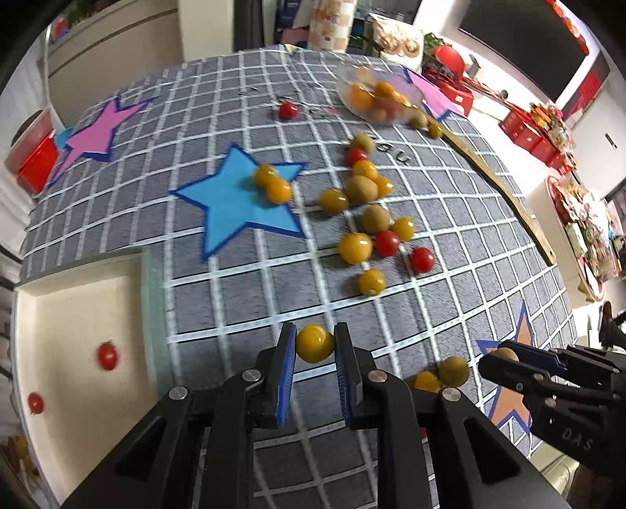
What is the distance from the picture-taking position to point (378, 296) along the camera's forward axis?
181 mm

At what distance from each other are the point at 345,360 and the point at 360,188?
14.7 cm

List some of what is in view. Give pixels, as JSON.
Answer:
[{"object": "tray", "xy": [78, 313]}]

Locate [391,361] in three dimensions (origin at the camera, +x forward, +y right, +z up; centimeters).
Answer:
(16.3, 5.6, -7.0)

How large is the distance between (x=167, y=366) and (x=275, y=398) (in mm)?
115

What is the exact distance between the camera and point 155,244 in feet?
0.562

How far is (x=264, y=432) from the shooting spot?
0.133 metres

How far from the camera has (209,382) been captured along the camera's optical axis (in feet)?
0.462

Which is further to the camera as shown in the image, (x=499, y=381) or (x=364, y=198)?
(x=364, y=198)

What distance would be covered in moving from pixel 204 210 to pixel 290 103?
0.165m

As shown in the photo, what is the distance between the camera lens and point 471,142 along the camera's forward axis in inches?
11.81

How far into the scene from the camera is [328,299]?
0.175 m

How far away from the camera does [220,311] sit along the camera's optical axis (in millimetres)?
161

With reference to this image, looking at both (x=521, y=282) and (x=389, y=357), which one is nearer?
(x=389, y=357)

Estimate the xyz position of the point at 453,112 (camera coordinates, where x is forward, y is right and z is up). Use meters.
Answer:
(0.325, 0.257, 0.287)

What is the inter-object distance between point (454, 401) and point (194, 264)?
0.183 m

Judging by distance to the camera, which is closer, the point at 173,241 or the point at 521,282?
the point at 173,241

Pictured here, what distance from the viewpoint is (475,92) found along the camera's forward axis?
4.521 feet
